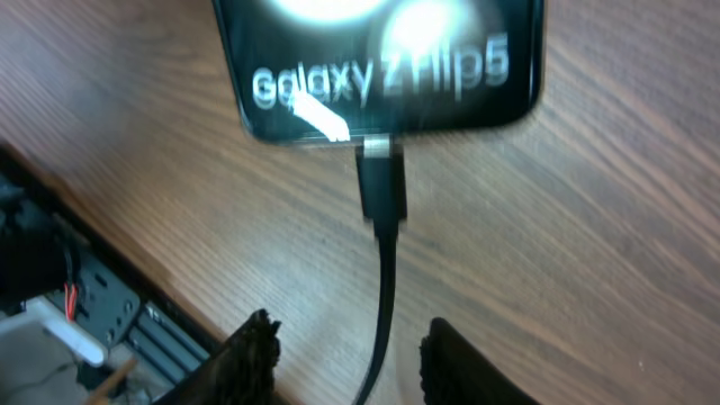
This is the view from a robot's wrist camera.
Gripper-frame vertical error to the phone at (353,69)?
Up: 64 mm
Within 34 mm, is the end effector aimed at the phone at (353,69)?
No
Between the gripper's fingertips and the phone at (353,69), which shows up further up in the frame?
The phone at (353,69)
